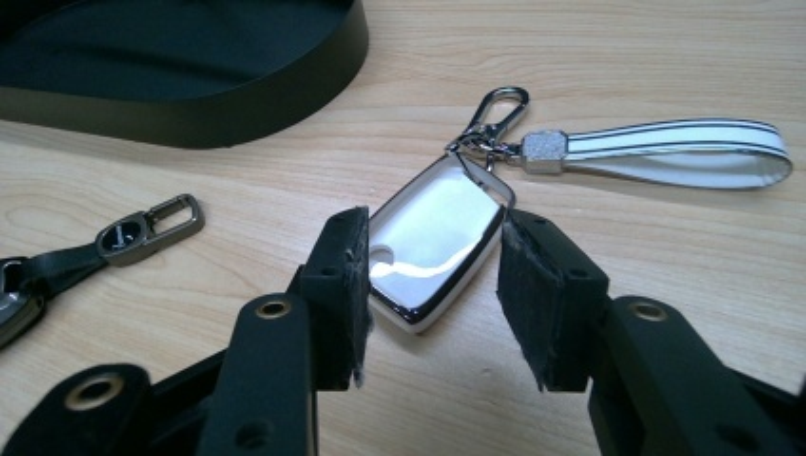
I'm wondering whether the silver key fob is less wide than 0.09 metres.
yep

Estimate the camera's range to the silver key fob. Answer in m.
Approximately 0.147 metres.

